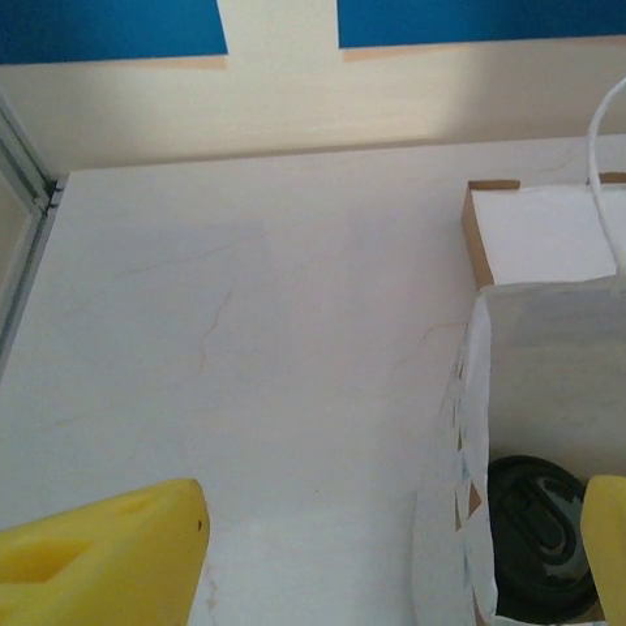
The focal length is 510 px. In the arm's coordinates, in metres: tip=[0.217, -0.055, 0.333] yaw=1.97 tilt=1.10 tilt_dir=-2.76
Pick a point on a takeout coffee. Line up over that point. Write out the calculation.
Takeout coffee: pixel (536, 532)
Spot straight below the gripper: below the picture
Error right in the picture ≈ 0.086 m
Error up in the picture ≈ 0.045 m
Picture right, in the arm's axes = (cos(yaw), sin(yaw)) = (cos(1.97), sin(1.97)) = (-0.389, 0.921)
Picture up, in the arm's axes = (-sin(yaw), cos(yaw)) = (-0.921, -0.389)
Move = error right · picture right + error up · picture up = 0.086 · (-0.389, 0.921) + 0.045 · (-0.921, -0.389) = (-0.075, 0.062) m
Goal = tip + move = (0.217, -0.055) + (-0.075, 0.062) = (0.142, 0.007) m
Distance to move = √((-0.075)² + 0.062²) = 0.097 m
Lined up to begin with (within 0.02 m)? 0.097 ≥ 0.02, so no
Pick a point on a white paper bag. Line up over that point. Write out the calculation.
White paper bag: pixel (621, 378)
Spot straight below the gripper: below the picture
Error right in the picture ≈ 0.125 m
Error up in the picture ≈ 0.106 m
Picture right, in the arm's axes = (cos(yaw), sin(yaw)) = (cos(1.97), sin(1.97)) = (-0.389, 0.921)
Picture up, in the arm's axes = (-sin(yaw), cos(yaw)) = (-0.921, -0.389)
Move = error right · picture right + error up · picture up = 0.125 · (-0.389, 0.921) + 0.106 · (-0.921, -0.389) = (-0.146, 0.074) m
Goal = tip + move = (0.217, -0.055) + (-0.146, 0.074) = (0.071, 0.019) m
Distance to move = √((-0.146)² + 0.074²) = 0.164 m
Lined up to begin with (within 0.02 m)? 0.164 ≥ 0.02, so no
